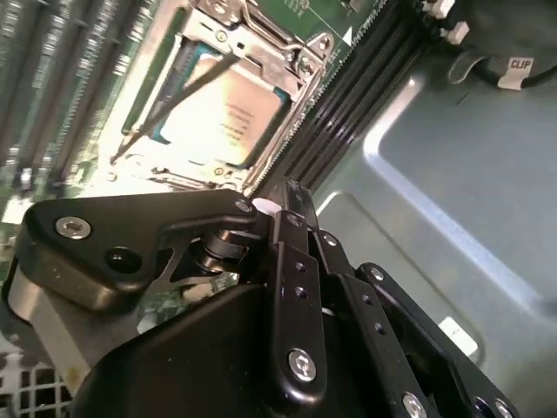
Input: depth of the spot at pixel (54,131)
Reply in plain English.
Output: 0.118 metres or so.
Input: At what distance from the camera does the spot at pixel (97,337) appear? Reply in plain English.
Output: About 0.063 metres from the camera.
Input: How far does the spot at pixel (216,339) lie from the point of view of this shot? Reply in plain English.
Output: The spot at pixel (216,339) sits about 0.068 metres away.
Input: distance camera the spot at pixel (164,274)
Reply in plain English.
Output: The depth is 0.092 metres.
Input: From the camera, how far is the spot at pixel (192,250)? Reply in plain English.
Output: The camera is 0.104 metres from the spot at pixel (192,250).
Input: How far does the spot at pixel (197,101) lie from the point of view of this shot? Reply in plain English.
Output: 0.135 metres from the camera.
